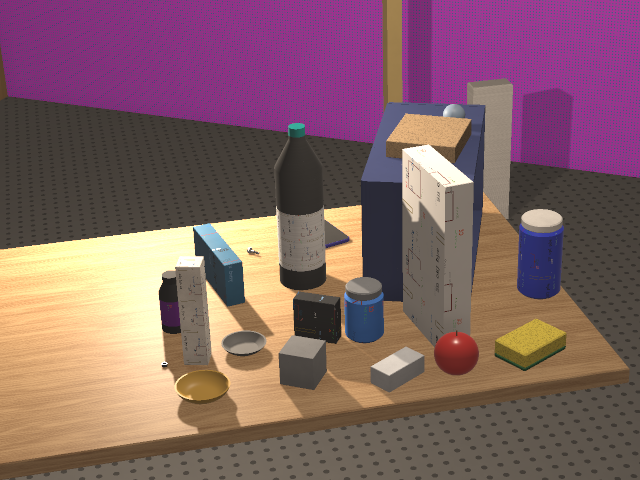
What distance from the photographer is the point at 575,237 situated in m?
4.38

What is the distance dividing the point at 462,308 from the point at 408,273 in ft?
0.50

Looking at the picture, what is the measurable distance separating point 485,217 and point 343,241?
0.31 meters

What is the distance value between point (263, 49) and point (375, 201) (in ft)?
9.86

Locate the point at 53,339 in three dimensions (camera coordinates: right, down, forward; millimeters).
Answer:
(-471, 176, 2293)

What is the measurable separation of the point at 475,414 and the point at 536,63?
1761 millimetres

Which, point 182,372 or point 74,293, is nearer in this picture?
point 182,372

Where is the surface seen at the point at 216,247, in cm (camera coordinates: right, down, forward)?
(-19.2, 1.4, 240.6)

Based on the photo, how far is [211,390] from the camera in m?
2.12

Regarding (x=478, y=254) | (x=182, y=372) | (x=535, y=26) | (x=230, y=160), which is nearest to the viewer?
(x=182, y=372)

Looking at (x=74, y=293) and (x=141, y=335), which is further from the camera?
(x=74, y=293)

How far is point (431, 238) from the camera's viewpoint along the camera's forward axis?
214.9 cm

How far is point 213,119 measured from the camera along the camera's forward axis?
17.835 feet

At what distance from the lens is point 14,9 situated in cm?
559.9

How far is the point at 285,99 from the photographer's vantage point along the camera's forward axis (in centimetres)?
525.7

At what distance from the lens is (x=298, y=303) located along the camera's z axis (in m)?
2.24

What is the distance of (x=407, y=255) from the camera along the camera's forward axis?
2.27 meters
